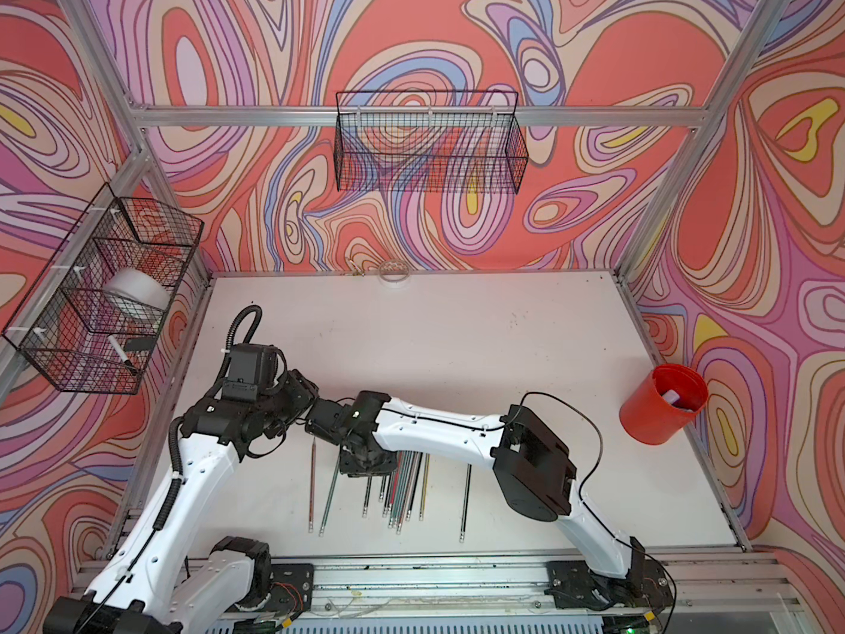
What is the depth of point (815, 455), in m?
0.697
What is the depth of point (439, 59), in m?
0.861
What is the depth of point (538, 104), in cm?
92.0
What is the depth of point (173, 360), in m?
1.101
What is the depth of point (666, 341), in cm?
108.5
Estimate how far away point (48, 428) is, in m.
0.716
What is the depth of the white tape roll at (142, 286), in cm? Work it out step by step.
Edges: (113, 274), (170, 299)
Real span ≈ 10.6 cm
Apparent span = √((170 − 113)² + (299 − 274)²) = 62 px
Focal length ≈ 440 px
Depth = focal length × real span ÷ apparent span = 440 × 10.6 ÷ 62 = 75.2 cm
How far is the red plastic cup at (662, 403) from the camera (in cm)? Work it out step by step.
Edges: (630, 435), (695, 371)
Real span ≈ 18.4 cm
Apparent span = √((695 − 630)² + (435 − 371)²) = 91 px
Depth = focal length × real span ÷ apparent span = 440 × 18.4 ÷ 91 = 89.0 cm
